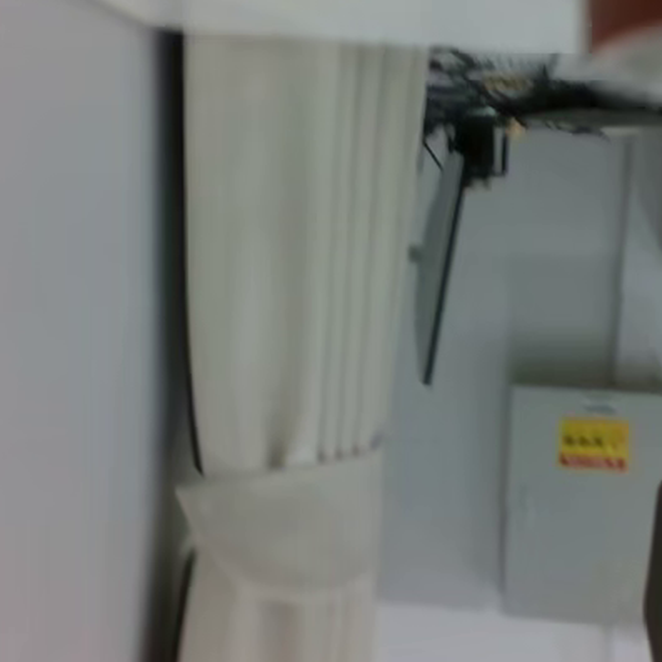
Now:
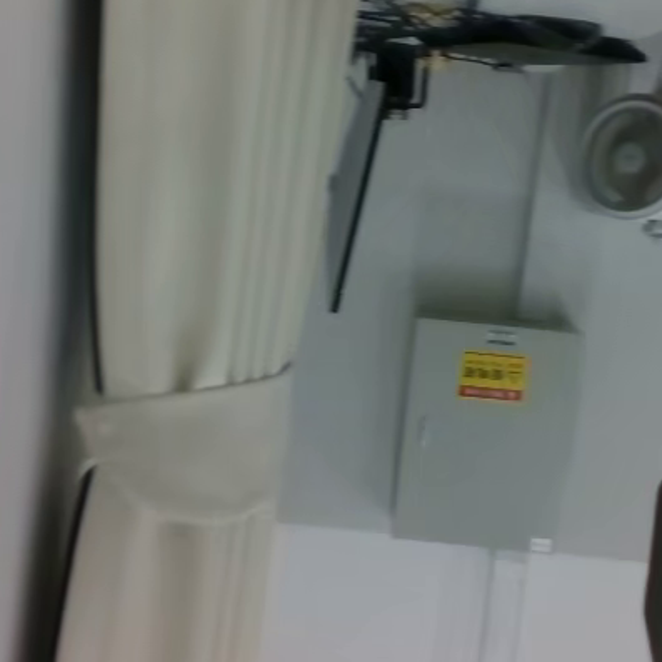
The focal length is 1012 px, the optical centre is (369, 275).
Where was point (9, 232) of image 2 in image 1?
[106, 322]
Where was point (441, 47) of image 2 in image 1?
[517, 116]
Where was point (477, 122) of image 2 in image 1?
[561, 187]
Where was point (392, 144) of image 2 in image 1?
[475, 213]
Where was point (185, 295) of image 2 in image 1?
[274, 374]
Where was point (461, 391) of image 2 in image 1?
[562, 460]
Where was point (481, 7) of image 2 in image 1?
[554, 76]
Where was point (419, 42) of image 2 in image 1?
[496, 112]
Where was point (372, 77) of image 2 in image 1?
[452, 148]
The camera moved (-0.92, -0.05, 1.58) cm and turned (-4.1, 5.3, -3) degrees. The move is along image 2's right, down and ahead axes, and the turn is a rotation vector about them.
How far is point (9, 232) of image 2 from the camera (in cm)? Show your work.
Same point in image 1: (106, 322)
Lens distortion: small
Without the rotation = (106, 322) rotated by (4.1, -5.3, 3) degrees = (3, 233)
Shift in x = 3 - 9 = -6 px, too small to triangulate
Estimated depth ≈ 59.5 cm
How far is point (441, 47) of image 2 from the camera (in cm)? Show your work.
Same point in image 1: (517, 116)
Lens distortion: small
Without the rotation = (517, 116) rotated by (4.1, -5.3, 3) degrees = (434, 48)
Shift in x = 434 - 441 = -7 px, too small to triangulate
Estimated depth ≈ 169.9 cm
